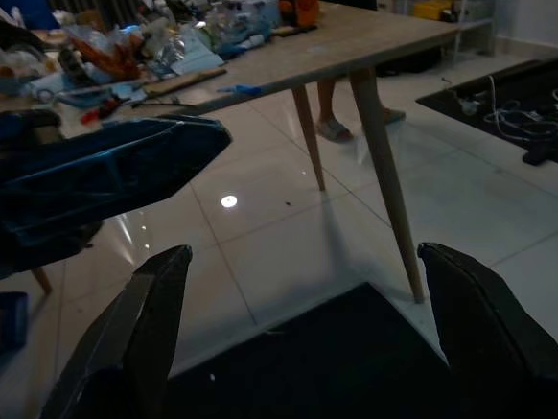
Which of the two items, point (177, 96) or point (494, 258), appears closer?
point (177, 96)

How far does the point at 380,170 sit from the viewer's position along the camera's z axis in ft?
2.799

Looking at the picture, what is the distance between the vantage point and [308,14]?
87.2 centimetres

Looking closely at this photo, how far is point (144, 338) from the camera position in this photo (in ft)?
0.249

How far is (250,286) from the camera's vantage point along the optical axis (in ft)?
3.838

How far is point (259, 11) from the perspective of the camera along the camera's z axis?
0.902 m

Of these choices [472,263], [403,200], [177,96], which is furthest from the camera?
[403,200]

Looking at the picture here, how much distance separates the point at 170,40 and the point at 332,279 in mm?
745

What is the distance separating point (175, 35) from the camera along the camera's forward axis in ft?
2.552

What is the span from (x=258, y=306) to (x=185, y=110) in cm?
66.4

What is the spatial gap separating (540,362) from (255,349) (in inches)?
39.09

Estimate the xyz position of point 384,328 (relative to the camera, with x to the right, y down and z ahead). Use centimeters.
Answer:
(25.9, 29.2, 97.0)

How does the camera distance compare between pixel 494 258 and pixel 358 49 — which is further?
pixel 494 258

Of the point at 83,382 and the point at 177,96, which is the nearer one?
the point at 83,382

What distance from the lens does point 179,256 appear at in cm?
10.4

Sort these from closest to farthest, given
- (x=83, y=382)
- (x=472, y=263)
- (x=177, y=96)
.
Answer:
(x=83, y=382), (x=472, y=263), (x=177, y=96)

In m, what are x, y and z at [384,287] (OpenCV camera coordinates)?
(0.287, 0.211, 1.073)

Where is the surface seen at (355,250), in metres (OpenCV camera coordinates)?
(0.230, 0.125, 1.199)

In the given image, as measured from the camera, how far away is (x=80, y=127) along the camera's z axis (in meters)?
0.622

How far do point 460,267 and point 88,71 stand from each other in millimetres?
790

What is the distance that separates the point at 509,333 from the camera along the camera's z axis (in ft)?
0.245

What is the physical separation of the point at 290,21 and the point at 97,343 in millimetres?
934
